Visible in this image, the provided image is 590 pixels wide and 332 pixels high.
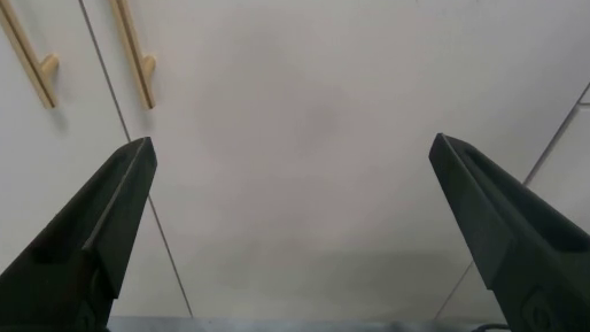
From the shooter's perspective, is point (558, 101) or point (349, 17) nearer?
point (349, 17)

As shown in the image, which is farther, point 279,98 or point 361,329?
point 361,329

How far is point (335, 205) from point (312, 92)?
129 mm

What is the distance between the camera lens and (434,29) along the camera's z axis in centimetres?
23.4

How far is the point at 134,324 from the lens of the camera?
535 millimetres

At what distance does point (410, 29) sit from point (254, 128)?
12.5cm

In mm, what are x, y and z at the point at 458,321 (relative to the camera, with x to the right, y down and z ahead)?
(234, 223, 552)

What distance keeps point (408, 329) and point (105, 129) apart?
0.512 m

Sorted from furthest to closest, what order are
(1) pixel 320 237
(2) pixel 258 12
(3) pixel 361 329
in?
(3) pixel 361 329, (1) pixel 320 237, (2) pixel 258 12

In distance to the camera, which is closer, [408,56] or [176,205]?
[408,56]

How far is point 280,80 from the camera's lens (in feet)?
0.830

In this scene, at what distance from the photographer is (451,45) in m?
0.242

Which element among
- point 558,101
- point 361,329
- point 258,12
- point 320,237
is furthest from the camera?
point 361,329

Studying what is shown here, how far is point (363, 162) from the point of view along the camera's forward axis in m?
0.313

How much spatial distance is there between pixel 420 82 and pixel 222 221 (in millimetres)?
218

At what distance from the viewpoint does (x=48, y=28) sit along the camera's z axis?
0.705ft

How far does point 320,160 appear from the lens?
309 mm

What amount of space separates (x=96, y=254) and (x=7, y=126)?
0.258 metres

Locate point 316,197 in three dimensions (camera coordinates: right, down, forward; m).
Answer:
(0.018, 0.028, 0.342)

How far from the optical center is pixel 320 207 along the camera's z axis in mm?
353

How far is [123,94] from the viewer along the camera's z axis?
0.252 meters

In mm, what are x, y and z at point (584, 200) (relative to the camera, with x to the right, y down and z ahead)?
(269, 32, 365)

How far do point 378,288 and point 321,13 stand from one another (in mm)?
364
